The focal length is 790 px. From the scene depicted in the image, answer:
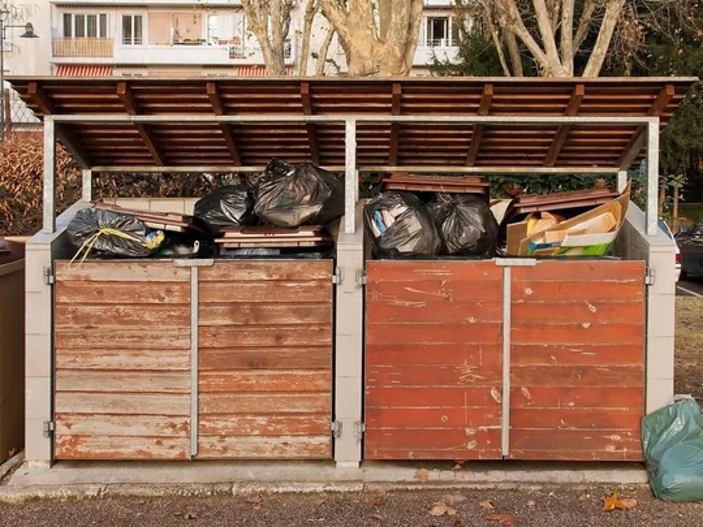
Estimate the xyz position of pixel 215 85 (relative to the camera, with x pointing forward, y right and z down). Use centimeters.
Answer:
(492, -85, -112)

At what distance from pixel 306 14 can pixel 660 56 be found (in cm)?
1416

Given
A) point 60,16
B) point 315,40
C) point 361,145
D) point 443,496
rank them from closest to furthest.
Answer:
point 443,496, point 361,145, point 315,40, point 60,16

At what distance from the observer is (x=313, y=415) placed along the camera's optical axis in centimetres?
492

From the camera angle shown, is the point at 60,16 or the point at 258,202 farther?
the point at 60,16

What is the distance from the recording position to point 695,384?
731 centimetres

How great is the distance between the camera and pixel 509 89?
4974 mm

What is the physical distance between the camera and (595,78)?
4799 mm

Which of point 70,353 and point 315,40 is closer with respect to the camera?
point 70,353

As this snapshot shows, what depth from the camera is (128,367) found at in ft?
16.1

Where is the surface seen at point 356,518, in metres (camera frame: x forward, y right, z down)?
(4.39, 0.03, 1.42)

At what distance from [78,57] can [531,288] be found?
4353cm

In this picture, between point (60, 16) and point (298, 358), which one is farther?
point (60, 16)

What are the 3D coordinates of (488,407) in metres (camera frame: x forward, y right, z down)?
(4.87, 0.85, 0.89)

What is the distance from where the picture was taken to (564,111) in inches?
202

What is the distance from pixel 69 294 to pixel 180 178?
2.98 meters

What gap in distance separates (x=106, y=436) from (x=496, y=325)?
2527 millimetres

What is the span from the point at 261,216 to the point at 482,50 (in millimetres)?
19739

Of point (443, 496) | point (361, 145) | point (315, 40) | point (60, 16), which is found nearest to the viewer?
point (443, 496)

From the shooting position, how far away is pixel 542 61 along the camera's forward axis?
1402cm

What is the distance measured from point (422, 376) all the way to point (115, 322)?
6.35 feet

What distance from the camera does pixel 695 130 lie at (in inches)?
991

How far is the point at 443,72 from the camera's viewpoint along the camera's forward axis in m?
26.3
